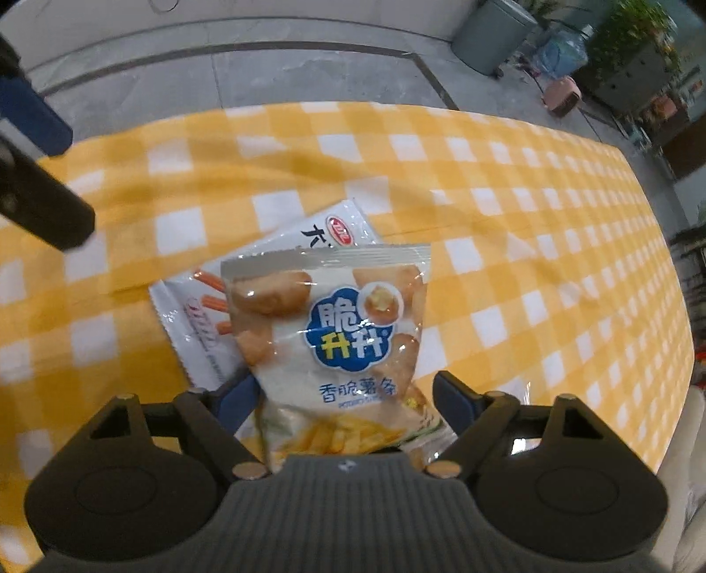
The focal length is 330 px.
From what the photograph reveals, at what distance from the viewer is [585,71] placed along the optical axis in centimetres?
162.2

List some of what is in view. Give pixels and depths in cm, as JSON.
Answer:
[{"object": "blue cloud logo", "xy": [336, 335], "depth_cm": 14.6}]

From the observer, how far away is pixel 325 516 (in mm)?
44

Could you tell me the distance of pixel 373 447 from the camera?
0.15 metres

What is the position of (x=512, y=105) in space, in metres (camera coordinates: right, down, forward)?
(0.753, -0.875, 1.194)

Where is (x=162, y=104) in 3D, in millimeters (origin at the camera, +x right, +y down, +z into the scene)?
(-466, -483, 632)

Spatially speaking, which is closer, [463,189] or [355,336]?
[355,336]

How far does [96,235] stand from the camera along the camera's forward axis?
15.2 cm

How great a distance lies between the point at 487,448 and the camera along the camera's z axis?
0.219ft

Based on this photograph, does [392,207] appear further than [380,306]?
Yes

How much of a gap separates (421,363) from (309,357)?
0.279 feet

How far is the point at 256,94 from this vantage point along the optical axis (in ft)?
2.38

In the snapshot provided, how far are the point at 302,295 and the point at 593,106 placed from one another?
3302 mm

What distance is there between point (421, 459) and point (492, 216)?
205 millimetres

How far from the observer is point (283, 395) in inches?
5.53

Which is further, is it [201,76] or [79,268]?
[201,76]

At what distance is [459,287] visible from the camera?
226 mm

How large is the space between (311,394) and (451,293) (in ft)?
0.42
